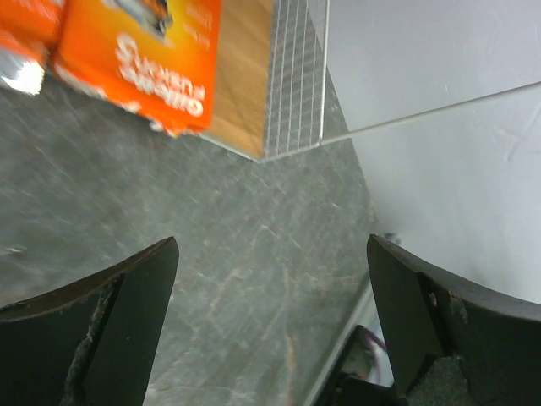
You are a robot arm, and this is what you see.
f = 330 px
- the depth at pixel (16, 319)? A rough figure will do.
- I'd say 6cm.
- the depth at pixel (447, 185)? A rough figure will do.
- I'd say 51cm.
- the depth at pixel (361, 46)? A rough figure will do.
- I'd say 47cm.
